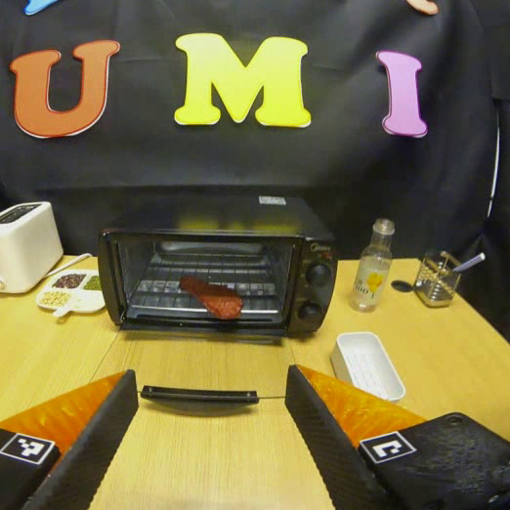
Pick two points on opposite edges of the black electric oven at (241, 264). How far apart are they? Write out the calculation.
Real span ≈ 32.7 cm
Opposite edges: (99, 262), (335, 266)
Span in the image = sqrt((335 - 99)^2 + (266 - 262)^2) = 236 px
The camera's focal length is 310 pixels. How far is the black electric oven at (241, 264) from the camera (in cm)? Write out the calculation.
Distance = focal length * real span / span in the image = 310 * 32.7 / 236 = 43.0 cm
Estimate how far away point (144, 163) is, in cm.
71.5
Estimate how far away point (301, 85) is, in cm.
66.1
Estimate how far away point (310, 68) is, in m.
0.644
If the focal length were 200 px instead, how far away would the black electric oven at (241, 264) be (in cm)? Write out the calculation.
Distance = focal length * real span / span in the image = 200 * 32.7 / 236 = 27.7 cm
